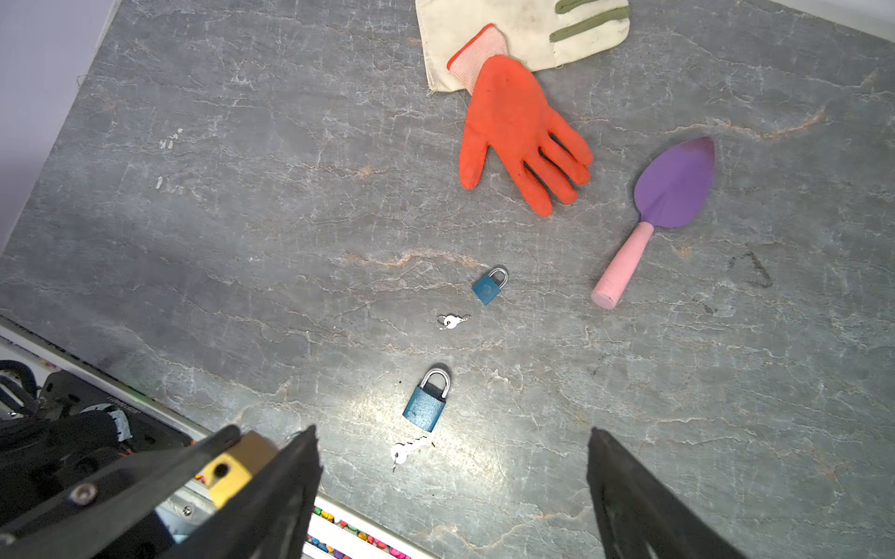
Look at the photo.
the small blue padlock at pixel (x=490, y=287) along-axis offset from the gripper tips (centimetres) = 25
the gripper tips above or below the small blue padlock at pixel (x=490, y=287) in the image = below
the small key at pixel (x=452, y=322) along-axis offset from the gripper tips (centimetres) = 24
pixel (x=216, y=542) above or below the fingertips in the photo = below
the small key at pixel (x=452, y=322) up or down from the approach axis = down
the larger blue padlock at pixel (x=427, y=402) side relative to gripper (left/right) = left
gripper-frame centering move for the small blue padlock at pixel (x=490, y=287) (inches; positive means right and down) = (2, 4)
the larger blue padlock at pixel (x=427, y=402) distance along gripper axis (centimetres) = 19
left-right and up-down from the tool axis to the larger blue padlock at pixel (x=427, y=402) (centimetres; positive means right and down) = (-2, 19)
